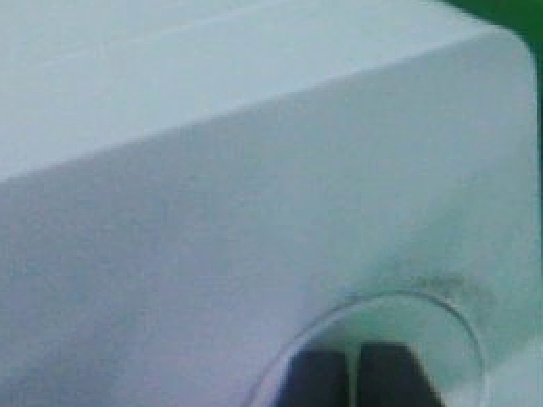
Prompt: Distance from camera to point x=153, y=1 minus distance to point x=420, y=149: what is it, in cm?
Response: 2.8

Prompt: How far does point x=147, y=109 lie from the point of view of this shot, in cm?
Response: 11.0

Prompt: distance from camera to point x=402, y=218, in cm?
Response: 11.8

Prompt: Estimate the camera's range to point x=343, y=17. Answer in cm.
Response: 12.9

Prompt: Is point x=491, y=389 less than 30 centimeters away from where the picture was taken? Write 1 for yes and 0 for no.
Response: 1

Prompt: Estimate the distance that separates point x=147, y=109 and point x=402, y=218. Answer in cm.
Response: 3.1

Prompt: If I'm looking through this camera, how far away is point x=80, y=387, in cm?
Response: 10.9

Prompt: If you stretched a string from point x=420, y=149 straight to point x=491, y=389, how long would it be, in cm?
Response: 3.7

